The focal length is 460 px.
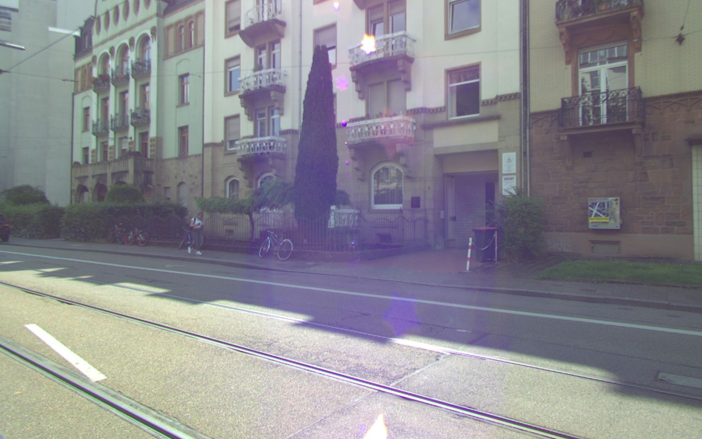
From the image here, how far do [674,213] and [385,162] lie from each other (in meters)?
10.7

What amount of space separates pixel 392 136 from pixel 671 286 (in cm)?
1160

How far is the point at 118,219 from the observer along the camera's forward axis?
24.5 meters

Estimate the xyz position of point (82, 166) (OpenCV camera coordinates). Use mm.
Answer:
(-20494, -3923, 34700)

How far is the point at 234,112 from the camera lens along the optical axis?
89.4ft

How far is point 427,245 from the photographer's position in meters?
18.9

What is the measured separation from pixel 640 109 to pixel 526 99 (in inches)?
146

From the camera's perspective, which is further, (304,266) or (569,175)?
(569,175)

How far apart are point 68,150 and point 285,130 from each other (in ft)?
109

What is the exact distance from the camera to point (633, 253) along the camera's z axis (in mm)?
14878

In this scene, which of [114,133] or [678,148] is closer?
[678,148]

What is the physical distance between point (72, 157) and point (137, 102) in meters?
12.4

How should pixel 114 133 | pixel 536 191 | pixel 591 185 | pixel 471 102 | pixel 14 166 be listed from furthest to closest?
pixel 14 166
pixel 114 133
pixel 471 102
pixel 536 191
pixel 591 185

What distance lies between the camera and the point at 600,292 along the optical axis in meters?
9.41

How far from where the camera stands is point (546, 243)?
54.0ft

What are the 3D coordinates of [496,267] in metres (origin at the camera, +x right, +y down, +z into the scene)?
(4.06, 1.30, 12.87)

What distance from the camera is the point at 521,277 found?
447 inches

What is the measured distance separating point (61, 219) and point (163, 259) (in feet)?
58.6

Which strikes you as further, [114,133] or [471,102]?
[114,133]

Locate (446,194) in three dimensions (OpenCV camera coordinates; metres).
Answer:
(4.08, -1.04, 19.72)

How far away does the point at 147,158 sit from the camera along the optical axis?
3238 cm

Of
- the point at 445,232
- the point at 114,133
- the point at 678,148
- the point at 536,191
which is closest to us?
the point at 678,148

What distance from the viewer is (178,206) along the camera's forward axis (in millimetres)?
27434
